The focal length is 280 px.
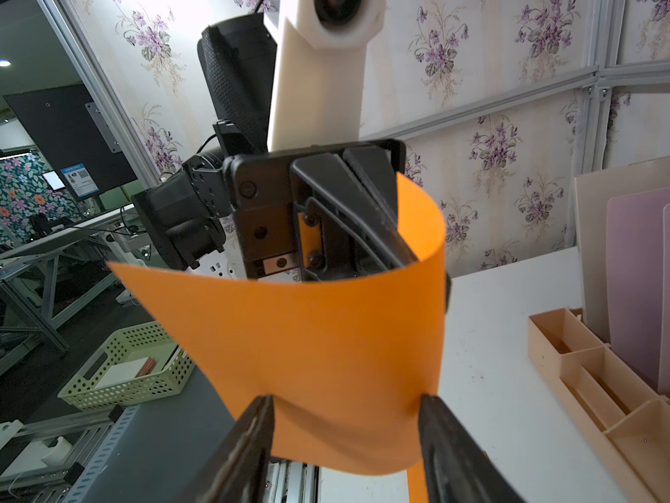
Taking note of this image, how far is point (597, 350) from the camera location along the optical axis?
0.40m

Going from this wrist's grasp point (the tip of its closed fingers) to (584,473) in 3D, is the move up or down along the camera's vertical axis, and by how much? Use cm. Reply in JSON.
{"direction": "down", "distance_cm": 22.3}

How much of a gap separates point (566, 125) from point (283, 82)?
2.679 feet

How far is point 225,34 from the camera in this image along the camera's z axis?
0.17 m

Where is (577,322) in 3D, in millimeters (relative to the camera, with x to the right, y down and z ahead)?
(392, 107, 446)

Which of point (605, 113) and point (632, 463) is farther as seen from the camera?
point (605, 113)

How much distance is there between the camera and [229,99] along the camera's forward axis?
18.4 cm

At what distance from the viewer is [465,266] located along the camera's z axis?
82.3cm

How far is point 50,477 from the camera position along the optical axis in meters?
0.58

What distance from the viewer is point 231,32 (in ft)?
0.57

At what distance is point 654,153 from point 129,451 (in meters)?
1.22

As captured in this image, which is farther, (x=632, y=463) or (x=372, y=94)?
(x=372, y=94)

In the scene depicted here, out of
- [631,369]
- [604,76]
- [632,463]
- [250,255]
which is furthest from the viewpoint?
[604,76]

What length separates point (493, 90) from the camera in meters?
0.63

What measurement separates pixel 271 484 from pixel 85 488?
400mm

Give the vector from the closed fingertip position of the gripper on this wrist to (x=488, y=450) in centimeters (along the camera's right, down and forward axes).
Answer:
(22.8, 22.8, 32.3)

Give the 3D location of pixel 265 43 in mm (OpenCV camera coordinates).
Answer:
(-42, -117, 171)

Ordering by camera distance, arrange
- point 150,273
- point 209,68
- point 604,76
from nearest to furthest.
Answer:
point 150,273, point 209,68, point 604,76

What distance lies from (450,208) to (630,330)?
0.44 meters

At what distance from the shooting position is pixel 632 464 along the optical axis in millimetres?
337

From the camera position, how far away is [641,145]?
1.875 ft

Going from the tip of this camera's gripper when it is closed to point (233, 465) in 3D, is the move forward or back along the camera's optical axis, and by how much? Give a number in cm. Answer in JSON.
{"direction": "back", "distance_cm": 2.5}

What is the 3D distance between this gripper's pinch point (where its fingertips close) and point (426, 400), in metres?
0.03

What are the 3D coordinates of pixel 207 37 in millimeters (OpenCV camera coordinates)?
(-78, -123, 174)

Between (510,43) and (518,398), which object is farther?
(510,43)

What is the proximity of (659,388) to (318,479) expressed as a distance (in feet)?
1.59

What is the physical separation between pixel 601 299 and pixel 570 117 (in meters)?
0.46
